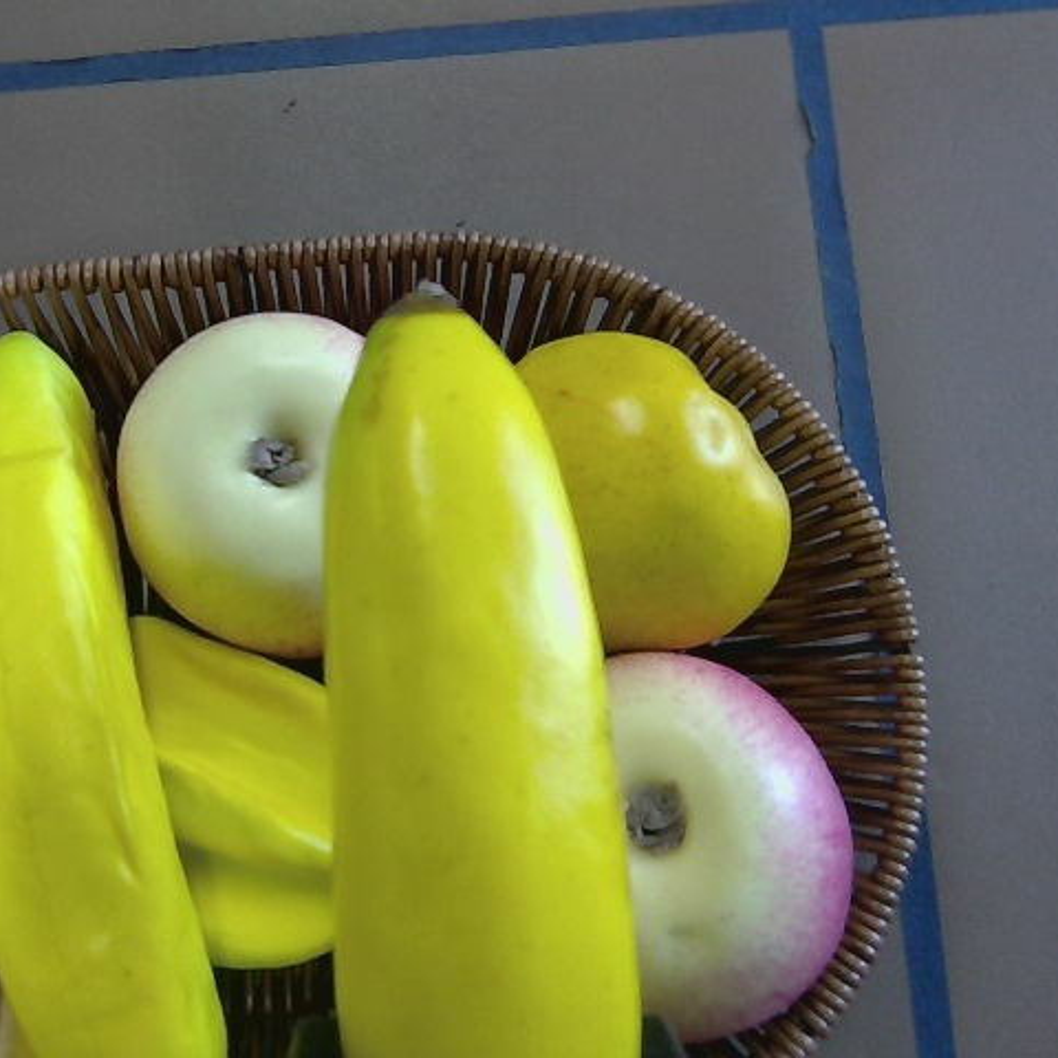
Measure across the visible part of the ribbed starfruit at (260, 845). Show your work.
True size ≈ 6.9 cm
Edge pixels: (226, 647), (282, 966)
Apparent size = √((282 − 226)² + (966 − 647)²) = 324 px
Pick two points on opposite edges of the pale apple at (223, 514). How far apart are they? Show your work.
True size ≈ 7.1 cm
Edge pixels: (208, 631), (251, 316)
Apparent size = √((251 − 208)² + (631 − 316)²) = 318 px
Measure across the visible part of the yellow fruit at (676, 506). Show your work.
True size ≈ 7.2 cm
Edge pixels: (621, 334), (718, 638)
Apparent size = √((718 − 621)² + (638 − 334)²) = 319 px
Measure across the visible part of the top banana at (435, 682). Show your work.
True size ≈ 3.2 cm
Edge pixels: (327, 686), (604, 677)
Apparent size = √((604 − 327)² + (686 − 677)²) = 277 px
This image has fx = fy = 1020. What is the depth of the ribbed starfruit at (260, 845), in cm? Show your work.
Depth = focal length × true size ÷ apparent size = 1020 × 6.9 ÷ 324 = 21.7 cm
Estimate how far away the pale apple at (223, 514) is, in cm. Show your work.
Depth = focal length × true size ÷ apparent size = 1020 × 7.1 ÷ 318 = 22.8 cm
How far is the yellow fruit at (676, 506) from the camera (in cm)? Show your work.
Depth = focal length × true size ÷ apparent size = 1020 × 7.2 ÷ 319 = 23.0 cm
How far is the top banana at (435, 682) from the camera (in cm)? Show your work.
Depth = focal length × true size ÷ apparent size = 1020 × 3.2 ÷ 277 = 11.8 cm
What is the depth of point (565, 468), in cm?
21.3
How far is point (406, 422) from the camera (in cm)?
12.1
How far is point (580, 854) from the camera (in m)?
0.108
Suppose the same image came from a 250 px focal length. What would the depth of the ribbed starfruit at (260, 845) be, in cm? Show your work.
Depth = focal length × true size ÷ apparent size = 250 × 6.9 ÷ 324 = 5.3 cm
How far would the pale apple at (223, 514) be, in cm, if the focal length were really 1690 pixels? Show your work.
Depth = focal length × true size ÷ apparent size = 1690 × 7.1 ÷ 318 = 37.7 cm
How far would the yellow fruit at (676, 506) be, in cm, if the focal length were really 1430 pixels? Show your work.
Depth = focal length × true size ÷ apparent size = 1430 × 7.2 ÷ 319 = 32.3 cm
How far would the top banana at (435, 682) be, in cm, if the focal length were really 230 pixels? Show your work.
Depth = focal length × true size ÷ apparent size = 230 × 3.2 ÷ 277 = 2.7 cm
